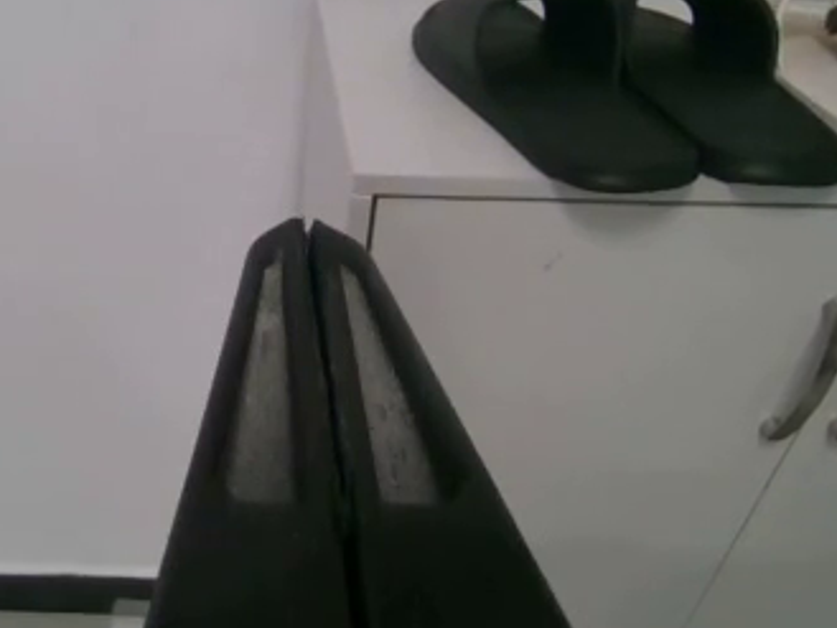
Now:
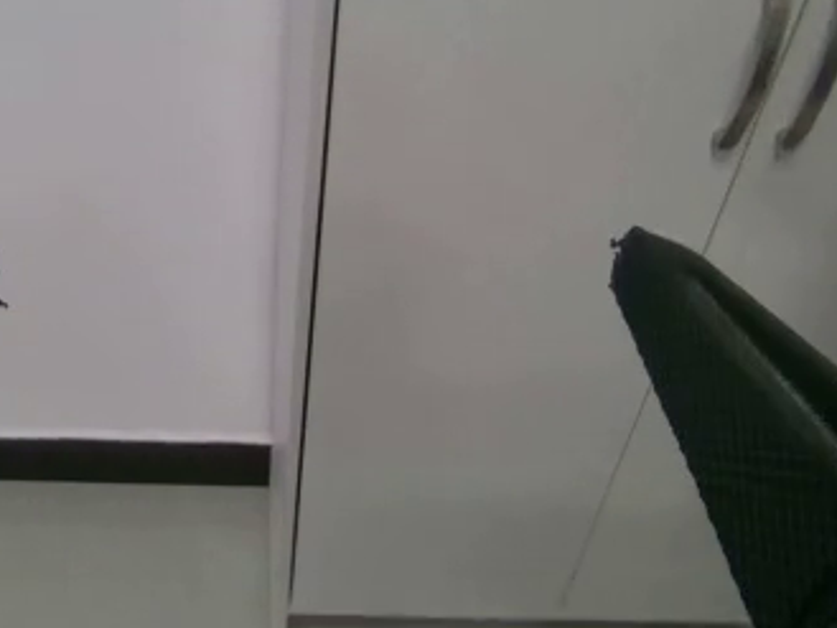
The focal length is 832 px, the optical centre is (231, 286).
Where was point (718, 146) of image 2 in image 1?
[768, 436]
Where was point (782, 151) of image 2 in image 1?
[836, 441]
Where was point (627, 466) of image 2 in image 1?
out of view
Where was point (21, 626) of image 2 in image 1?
out of view
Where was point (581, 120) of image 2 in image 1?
[618, 415]
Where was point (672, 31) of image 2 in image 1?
[722, 339]
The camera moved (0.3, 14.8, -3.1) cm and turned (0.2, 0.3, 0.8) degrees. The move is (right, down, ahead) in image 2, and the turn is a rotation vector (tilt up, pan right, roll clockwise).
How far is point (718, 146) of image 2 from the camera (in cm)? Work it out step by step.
Same point in image 1: (768, 436)
Lens distortion: too large to triangulate
Depth by eye ~ 43.8 cm
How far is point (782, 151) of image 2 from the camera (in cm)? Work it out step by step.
Same point in image 1: (836, 441)
Lens distortion: too large to triangulate
Depth by eye ~ 44.3 cm
